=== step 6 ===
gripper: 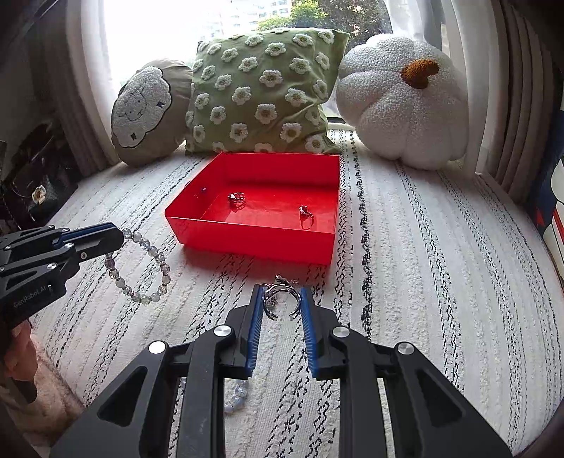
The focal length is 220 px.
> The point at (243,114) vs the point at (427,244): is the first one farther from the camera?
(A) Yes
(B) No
(A) Yes
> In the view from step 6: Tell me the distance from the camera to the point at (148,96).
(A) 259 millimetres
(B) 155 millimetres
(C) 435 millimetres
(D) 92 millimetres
(C) 435 millimetres
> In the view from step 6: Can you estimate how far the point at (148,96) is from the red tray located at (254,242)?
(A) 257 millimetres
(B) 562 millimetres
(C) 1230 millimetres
(B) 562 millimetres
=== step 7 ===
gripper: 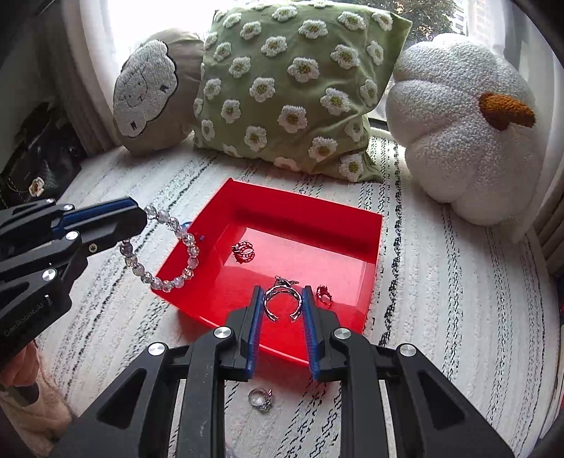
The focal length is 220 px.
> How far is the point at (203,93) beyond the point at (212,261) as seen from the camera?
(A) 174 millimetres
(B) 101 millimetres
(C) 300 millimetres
(B) 101 millimetres
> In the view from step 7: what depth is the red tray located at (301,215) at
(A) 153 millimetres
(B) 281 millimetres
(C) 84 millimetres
(B) 281 millimetres
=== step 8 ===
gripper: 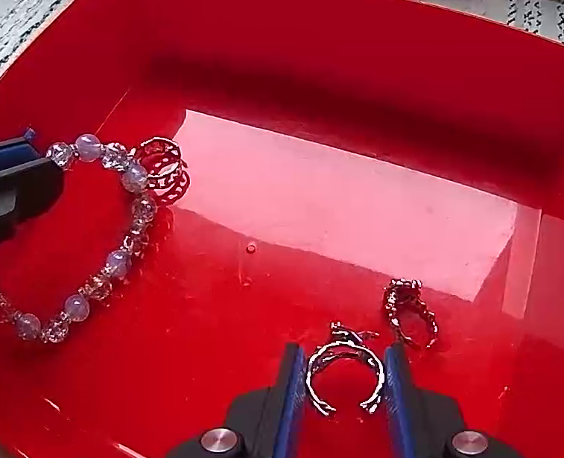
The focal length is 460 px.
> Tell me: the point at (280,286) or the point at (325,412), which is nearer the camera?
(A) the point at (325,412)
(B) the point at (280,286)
(A) the point at (325,412)
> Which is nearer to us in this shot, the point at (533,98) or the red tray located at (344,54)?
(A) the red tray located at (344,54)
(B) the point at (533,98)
(B) the point at (533,98)
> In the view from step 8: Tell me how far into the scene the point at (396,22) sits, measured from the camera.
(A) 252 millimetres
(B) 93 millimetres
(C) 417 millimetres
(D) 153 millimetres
(D) 153 millimetres
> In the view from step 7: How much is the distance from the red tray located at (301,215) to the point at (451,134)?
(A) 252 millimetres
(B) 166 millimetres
(A) 252 millimetres
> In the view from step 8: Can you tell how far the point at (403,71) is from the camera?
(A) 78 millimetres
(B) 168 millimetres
(B) 168 millimetres
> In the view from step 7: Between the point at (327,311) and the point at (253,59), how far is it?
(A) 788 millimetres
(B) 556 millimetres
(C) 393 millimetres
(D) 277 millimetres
(C) 393 millimetres
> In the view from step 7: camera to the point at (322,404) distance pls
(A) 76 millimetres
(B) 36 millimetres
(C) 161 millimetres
(C) 161 millimetres
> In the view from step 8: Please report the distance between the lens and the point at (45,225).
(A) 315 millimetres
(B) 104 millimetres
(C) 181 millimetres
(C) 181 millimetres
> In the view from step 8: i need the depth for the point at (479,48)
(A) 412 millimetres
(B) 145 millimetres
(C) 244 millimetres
(B) 145 millimetres
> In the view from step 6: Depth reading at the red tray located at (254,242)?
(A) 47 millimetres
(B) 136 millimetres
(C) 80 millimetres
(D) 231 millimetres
(D) 231 millimetres
